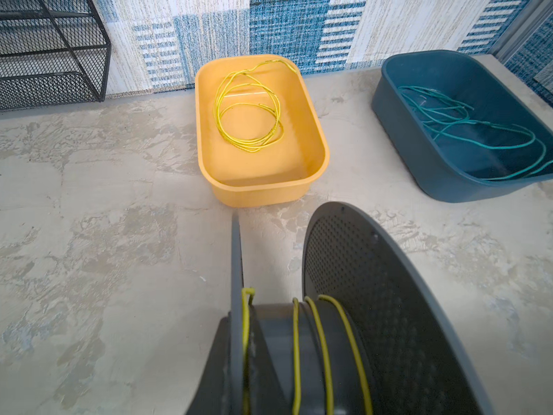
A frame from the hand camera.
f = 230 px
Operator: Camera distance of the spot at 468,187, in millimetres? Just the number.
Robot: 320
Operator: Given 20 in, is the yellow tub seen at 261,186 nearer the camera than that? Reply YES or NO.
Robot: YES.
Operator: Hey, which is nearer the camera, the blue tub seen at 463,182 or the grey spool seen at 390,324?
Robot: grey spool
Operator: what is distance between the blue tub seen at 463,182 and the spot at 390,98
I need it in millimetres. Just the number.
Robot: 154
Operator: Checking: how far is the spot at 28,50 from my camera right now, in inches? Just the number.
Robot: 12.0
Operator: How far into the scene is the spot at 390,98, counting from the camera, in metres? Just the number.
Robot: 0.382
